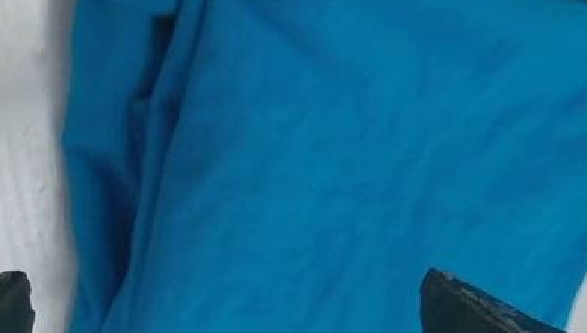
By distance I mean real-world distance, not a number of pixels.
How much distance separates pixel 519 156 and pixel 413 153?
0.065 meters

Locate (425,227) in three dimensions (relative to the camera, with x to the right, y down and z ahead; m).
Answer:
(0.052, 0.025, 0.270)

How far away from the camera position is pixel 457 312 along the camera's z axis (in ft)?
0.419

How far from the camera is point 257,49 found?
0.617 ft

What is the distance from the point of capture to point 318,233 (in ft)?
0.764

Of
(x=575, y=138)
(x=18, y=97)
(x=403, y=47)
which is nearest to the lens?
(x=18, y=97)

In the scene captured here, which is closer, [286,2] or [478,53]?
[286,2]

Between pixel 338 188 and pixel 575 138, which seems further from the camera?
pixel 575 138

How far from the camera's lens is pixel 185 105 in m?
0.183

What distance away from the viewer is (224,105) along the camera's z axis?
0.189 metres

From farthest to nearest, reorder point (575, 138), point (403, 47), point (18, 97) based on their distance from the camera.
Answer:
1. point (575, 138)
2. point (403, 47)
3. point (18, 97)

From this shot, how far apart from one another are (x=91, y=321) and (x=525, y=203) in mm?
198

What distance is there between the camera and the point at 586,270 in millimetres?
358

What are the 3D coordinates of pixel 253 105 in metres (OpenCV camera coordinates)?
(-0.013, -0.018, 0.195)

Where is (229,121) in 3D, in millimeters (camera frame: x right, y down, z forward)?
(-20, -13, 192)

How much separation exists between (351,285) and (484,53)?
0.319ft

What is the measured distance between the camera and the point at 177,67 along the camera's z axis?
0.179 metres

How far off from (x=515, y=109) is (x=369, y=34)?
0.093m

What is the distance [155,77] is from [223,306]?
0.263 feet

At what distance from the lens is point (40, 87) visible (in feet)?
0.589

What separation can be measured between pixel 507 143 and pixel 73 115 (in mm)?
179

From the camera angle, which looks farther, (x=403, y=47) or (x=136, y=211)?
(x=403, y=47)

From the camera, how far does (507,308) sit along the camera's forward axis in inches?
4.66
